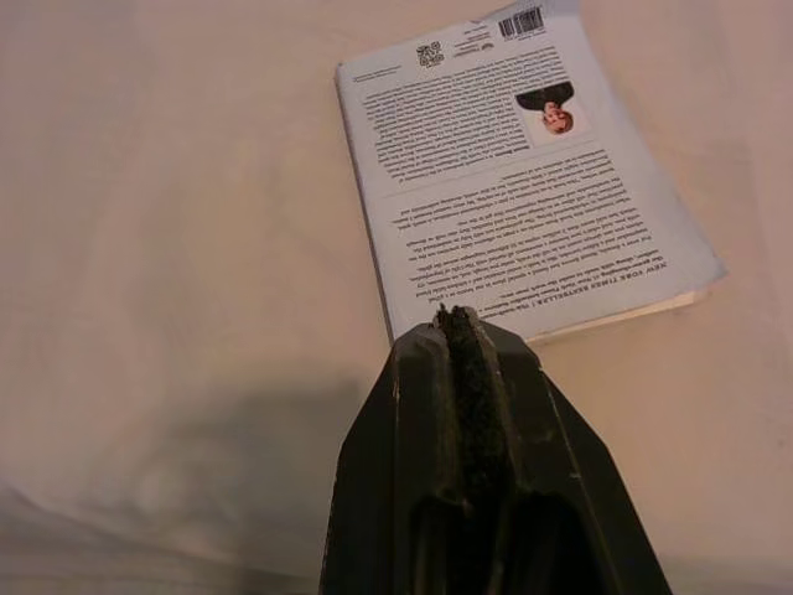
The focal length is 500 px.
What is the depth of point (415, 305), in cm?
23.7
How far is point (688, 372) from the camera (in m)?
0.217
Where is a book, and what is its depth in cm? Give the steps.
Location: (518, 201)
Edges: (364, 207), (644, 143)
Apparent size = sqrt((644 - 364)^2 + (207 - 143)^2) = 287 px
Physical size ≈ 14.9 cm
Depth = focal length * physical size / apparent size = 500 * 14.9 / 287 = 26.0 cm
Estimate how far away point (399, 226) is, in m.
0.253
